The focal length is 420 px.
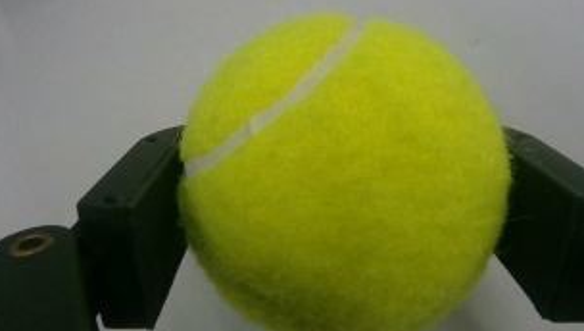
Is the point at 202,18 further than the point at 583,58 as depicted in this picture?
Yes

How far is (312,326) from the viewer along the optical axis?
74mm

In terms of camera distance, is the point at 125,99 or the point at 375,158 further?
the point at 125,99

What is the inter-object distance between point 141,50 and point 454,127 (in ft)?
0.458

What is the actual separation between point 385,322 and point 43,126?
0.495 feet

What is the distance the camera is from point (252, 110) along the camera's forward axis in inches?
2.89

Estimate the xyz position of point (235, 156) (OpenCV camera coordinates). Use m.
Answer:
(-0.010, -0.002, 0.073)

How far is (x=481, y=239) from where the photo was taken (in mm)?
74

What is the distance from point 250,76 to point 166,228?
0.113 feet

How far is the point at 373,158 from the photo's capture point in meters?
0.068

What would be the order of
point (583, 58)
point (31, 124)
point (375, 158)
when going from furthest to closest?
point (31, 124)
point (583, 58)
point (375, 158)

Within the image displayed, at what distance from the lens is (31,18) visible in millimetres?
187

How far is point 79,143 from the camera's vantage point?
158mm

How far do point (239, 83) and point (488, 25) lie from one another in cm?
11.7

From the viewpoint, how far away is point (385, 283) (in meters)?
0.069

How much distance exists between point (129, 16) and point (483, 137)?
0.159 m

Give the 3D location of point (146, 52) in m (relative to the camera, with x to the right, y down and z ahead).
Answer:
(-0.059, -0.046, 0.170)

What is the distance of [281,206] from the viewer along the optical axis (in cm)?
6.9

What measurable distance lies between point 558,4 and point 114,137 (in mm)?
172

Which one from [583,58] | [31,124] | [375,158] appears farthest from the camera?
[31,124]

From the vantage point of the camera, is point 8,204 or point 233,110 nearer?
point 233,110

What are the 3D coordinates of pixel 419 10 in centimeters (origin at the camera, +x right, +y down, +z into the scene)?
(4.9, -6.0, 15.9)

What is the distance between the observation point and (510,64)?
14.5 centimetres
